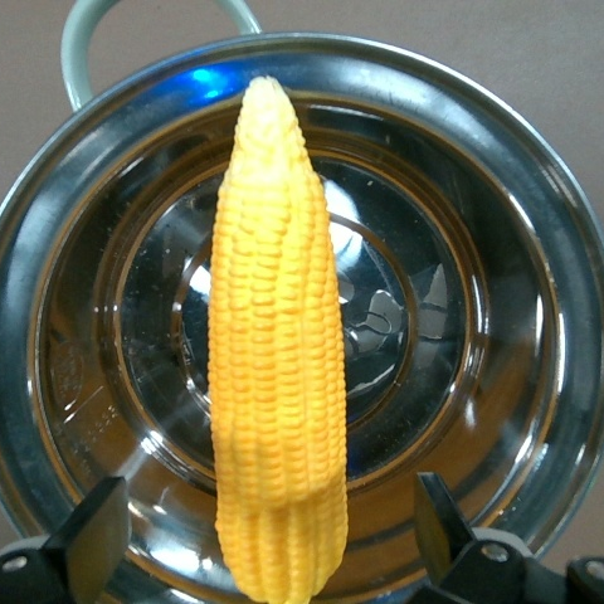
how far left or right do the fingers have to go to be in line with the pot at x=404, y=428 right 7.1 centimetres
How far does the arm still need to advance before the fingertips are even with the pot at x=404, y=428? 12.3 centimetres
